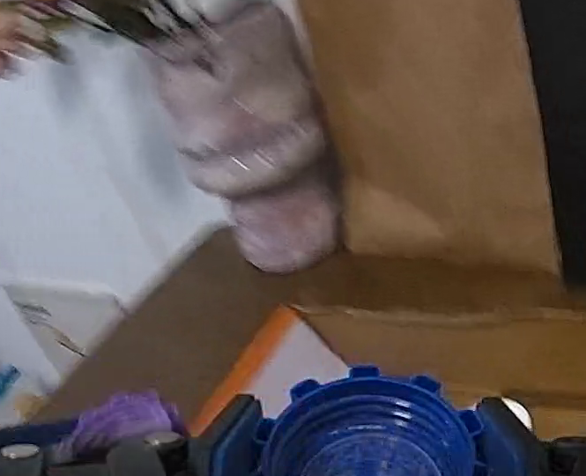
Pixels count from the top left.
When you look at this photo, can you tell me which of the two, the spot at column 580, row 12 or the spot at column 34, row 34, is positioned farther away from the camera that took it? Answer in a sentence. My answer is the spot at column 34, row 34.
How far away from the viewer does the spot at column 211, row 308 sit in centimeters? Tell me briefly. 61.4 centimeters or so.
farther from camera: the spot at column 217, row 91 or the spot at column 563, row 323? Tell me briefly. Probably the spot at column 217, row 91.
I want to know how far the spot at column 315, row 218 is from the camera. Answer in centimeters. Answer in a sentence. It's roughly 60.4 centimeters from the lens.
